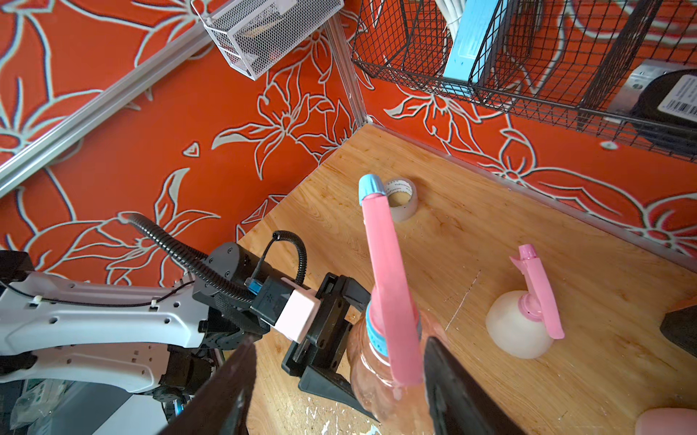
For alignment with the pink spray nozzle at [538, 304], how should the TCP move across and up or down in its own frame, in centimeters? 21.8 centimeters to the right, 11.8 centimeters down
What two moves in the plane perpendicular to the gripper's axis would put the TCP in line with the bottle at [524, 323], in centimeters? 22.9 centimeters to the right, 16.7 centimeters down
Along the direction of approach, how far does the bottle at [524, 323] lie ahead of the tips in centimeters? around 15.6 centimeters
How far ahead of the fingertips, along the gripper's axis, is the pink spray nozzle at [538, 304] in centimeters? around 13.8 centimeters
